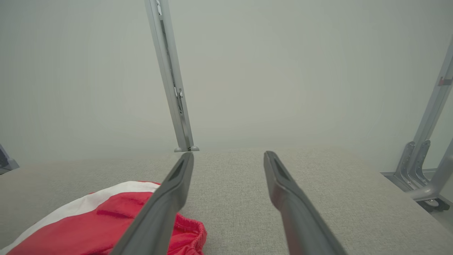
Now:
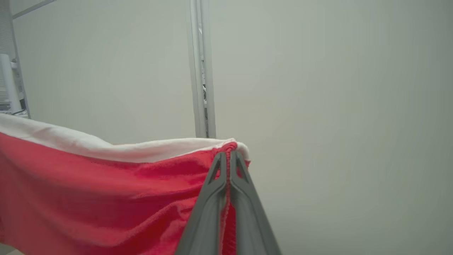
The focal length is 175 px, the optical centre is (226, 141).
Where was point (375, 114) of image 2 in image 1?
[300, 16]
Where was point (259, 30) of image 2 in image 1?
out of view
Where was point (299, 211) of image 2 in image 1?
[246, 111]
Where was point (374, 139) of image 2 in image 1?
[299, 40]
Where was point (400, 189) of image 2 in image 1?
[316, 81]
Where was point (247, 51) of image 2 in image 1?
out of view
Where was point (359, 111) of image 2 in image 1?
[288, 14]
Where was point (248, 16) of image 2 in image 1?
out of view
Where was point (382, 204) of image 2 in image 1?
[304, 95]
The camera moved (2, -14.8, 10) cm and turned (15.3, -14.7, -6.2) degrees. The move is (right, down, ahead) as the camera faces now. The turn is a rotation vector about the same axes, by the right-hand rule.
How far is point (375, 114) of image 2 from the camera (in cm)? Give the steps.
Same point in image 1: (300, 16)
Lens distortion: too large to triangulate
Depth by eye ≈ 45.6 cm
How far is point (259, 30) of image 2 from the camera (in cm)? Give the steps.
Same point in image 1: out of view, so can't triangulate
Depth by eye ≈ 51.2 cm
